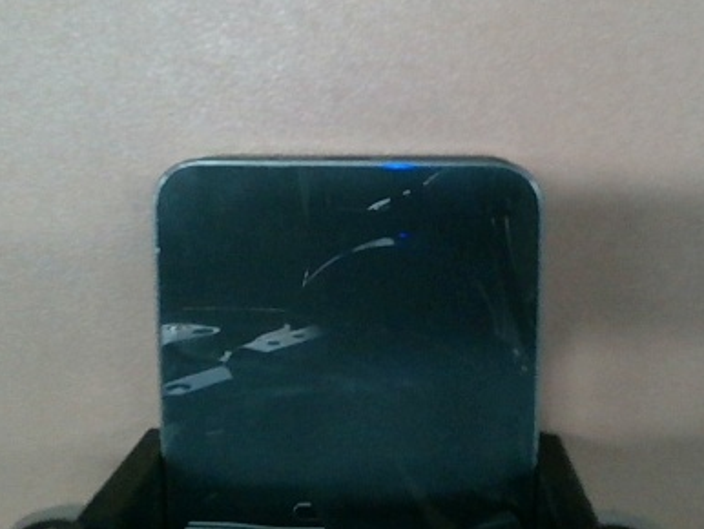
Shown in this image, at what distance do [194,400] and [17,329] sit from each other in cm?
4.8

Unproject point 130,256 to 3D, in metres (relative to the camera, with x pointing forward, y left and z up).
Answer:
(0.154, 0.047, 0.002)

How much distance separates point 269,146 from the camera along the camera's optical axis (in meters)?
0.146

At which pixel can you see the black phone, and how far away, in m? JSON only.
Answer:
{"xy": [351, 347], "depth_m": 0.136}

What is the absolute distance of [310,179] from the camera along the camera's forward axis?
13.2cm

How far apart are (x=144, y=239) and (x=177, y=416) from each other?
3.8 cm

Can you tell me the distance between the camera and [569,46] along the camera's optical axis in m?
0.135

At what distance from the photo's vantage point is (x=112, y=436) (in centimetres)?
16.1

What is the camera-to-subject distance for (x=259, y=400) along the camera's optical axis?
0.139m

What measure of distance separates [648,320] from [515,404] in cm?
3.4

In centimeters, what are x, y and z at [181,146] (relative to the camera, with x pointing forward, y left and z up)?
(14.9, 3.5, 2.5)

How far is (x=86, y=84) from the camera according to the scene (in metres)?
0.150

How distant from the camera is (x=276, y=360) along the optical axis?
137 mm

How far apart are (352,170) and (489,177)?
0.025 metres

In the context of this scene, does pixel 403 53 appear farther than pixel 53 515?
No

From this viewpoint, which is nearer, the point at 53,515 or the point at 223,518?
the point at 223,518

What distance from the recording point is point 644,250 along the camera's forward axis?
0.139 metres
